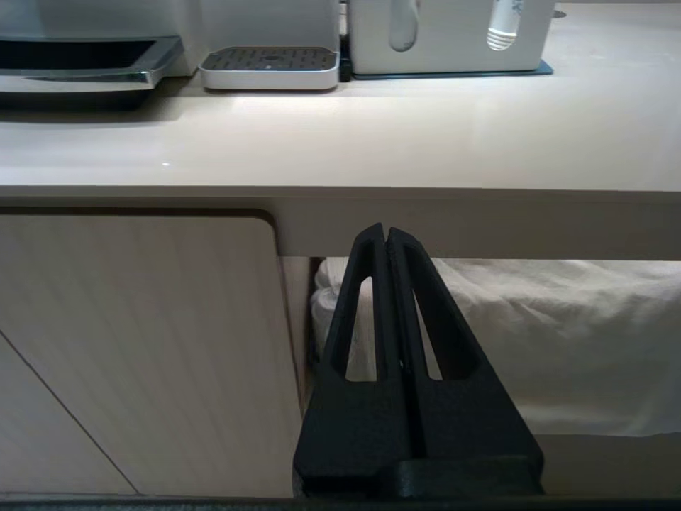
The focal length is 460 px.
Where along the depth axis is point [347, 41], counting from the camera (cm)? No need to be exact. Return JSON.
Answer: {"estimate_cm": 68}
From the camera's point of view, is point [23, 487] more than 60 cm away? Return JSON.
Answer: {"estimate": true}
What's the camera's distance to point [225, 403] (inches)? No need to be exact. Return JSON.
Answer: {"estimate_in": 30}
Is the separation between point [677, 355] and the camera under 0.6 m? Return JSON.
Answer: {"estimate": false}
